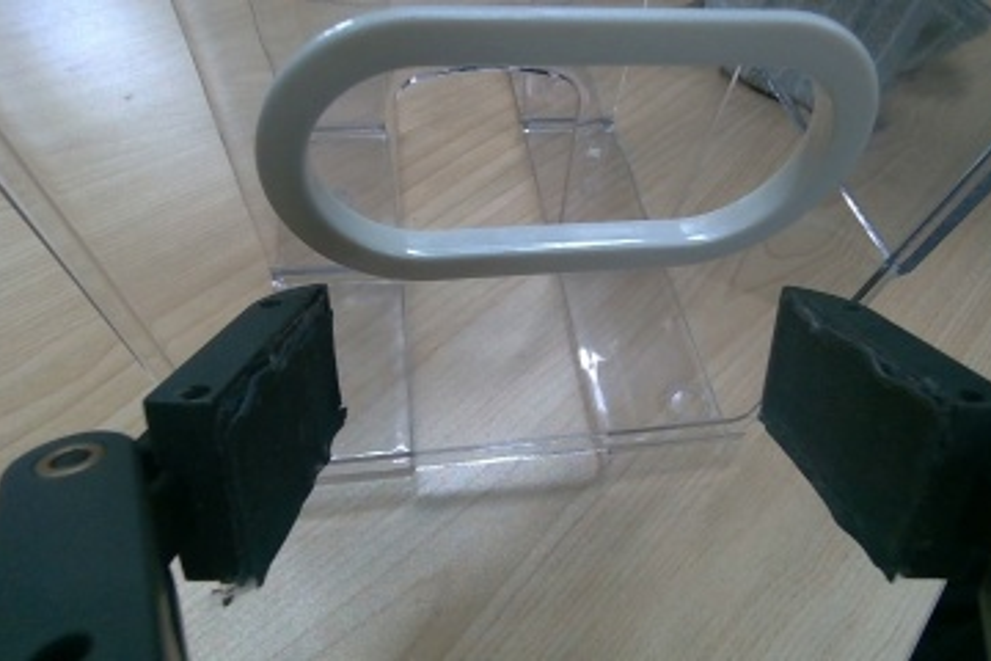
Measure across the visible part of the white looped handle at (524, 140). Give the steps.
True size ≈ 7.1 cm
Opposite edges: (257, 147), (868, 133)
Size in pixels = √((868 − 257)² + (147 − 133)²) = 611 px
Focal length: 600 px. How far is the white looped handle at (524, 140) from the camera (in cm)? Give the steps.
Depth = focal length × true size ÷ size in pixels = 600 × 7.1 ÷ 611 = 7.0 cm
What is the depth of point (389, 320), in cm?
20.5
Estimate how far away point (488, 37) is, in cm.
6.6
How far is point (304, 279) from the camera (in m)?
0.213
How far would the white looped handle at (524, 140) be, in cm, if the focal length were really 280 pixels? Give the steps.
Depth = focal length × true size ÷ size in pixels = 280 × 7.1 ÷ 611 = 3.3 cm
